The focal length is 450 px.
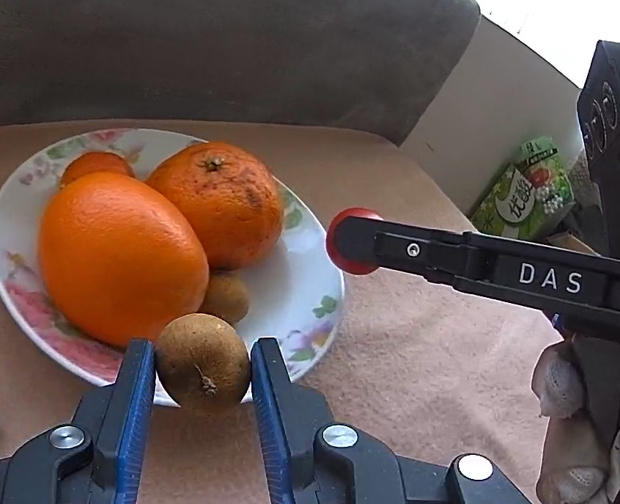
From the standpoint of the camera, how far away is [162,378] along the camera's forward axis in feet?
0.374

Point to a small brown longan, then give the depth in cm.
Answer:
[203,361], 11.3 cm

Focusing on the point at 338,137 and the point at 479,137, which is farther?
the point at 479,137

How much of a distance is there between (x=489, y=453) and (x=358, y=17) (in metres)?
0.319

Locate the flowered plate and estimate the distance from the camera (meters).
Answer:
(7, 254), 0.159 meters

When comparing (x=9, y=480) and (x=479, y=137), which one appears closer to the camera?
(x=9, y=480)

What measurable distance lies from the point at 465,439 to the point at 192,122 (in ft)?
0.930

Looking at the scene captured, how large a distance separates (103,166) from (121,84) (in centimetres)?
9.1

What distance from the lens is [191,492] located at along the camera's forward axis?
0.515ft

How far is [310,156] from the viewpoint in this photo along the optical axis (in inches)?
14.56

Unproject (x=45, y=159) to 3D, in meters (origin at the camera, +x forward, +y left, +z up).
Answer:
(0.205, 0.139, 0.049)

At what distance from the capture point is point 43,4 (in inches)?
6.93

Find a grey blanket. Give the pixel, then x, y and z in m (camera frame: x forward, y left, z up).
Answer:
(37, 5), at (0.173, 0.132, 0.128)

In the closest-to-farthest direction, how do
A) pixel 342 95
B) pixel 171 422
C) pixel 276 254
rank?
pixel 171 422, pixel 276 254, pixel 342 95

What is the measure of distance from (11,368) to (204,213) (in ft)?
0.363

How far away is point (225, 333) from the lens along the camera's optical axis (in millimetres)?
118

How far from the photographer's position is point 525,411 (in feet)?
0.916

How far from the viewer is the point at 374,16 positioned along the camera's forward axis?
331 millimetres

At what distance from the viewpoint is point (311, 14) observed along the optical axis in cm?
29.6

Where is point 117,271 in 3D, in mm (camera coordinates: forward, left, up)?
(150, 68, -7)
